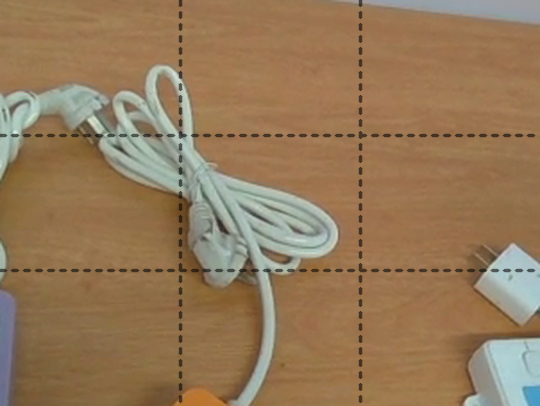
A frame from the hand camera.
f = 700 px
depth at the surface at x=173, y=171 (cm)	47.0
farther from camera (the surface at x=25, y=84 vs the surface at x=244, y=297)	surface at x=25, y=84
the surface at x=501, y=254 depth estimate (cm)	47.3
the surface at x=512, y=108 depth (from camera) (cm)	62.9
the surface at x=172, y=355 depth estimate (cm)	40.6
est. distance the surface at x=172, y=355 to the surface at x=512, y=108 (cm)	39.7
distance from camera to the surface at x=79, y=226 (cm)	45.0
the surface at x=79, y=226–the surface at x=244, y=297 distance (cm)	11.3
